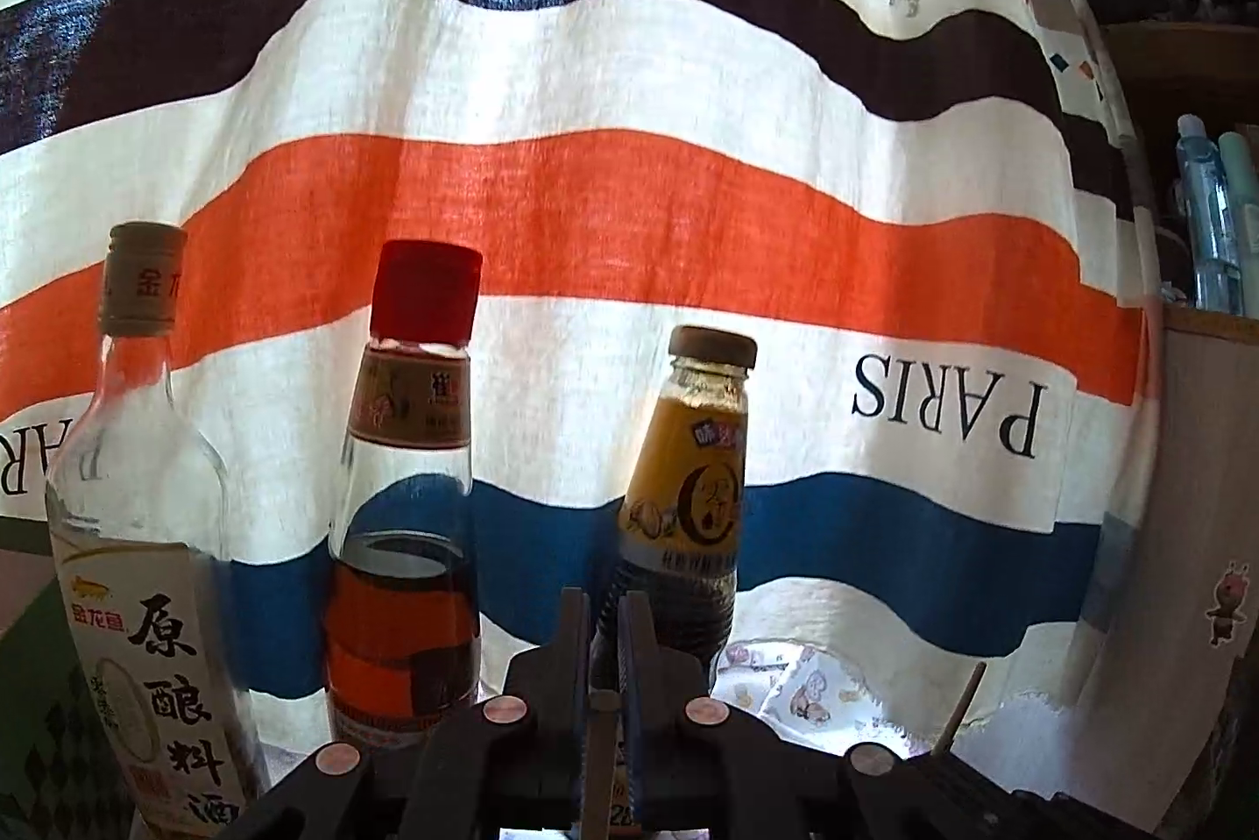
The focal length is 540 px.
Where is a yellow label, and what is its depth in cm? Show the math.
Pixel: (679, 516)
Edges: (671, 572), (697, 408)
Apparent span = √((697 − 671)² + (572 − 408)²) = 166 px
True span ≈ 5.9 cm
Distance = focal length × true span / apparent span = 540 × 5.9 / 166 = 19.2 cm
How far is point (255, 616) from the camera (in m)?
0.170
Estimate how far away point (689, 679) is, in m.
0.090
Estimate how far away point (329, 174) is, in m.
0.139
